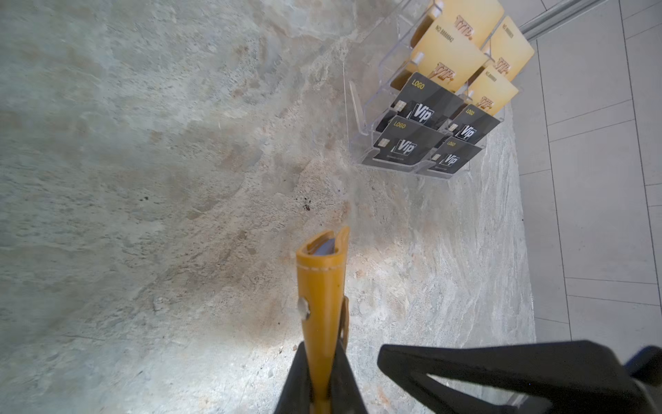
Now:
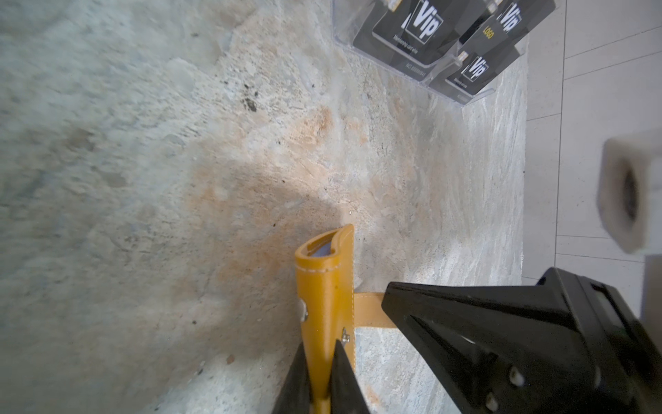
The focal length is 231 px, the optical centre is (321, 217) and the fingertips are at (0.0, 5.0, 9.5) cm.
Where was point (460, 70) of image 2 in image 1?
[437, 162]
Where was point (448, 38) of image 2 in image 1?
[423, 151]
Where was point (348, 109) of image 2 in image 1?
[360, 199]
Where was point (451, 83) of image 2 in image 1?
[433, 170]
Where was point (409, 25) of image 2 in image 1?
[395, 150]
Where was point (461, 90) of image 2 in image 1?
[442, 172]
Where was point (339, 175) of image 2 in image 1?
[355, 239]
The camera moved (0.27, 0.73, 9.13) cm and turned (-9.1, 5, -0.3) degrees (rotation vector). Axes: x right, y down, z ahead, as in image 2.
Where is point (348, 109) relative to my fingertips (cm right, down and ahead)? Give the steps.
Same point in image 1: (360, 199)
Lens distortion: small, but non-square pixels can throw off triangulation
Depth: about 13.9 cm
Right of the camera: about 1.6 cm
Down from the camera: about -6.1 cm
Offset = (right, down, depth) - fingertips = (1.6, -6.1, 13.9) - (0.0, 5.0, 9.5) = (1.6, -11.1, 4.4) cm
Between the fingers? no
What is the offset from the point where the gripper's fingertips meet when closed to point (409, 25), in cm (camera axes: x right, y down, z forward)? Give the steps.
Same point in image 1: (395, 150)
Lens distortion: small
Corrected for the turn = (395, 150) rotated by (9.1, -5, 0.3) degrees = (378, 111)
Parallax in y = 111 - 25 = 86 px
Pixels from centre = 111 - 217 = -106 px
Depth = (focal length * move down - pixels from centre * move ahead) / parallax = (231 * 0.73 - (-106) * 9.13) / 86 = (168.63 - (-967.78)) / 86 = 1136.41 / 86 = 13.2 cm
Right of the camera: about 5.1 cm
Down from the camera: about -10.2 cm
Offset = (right, down, depth) - fingertips = (5.1, -10.2, 13.2) - (0.0, 5.0, 9.5) = (5.1, -15.2, 3.7) cm
Between the fingers? no
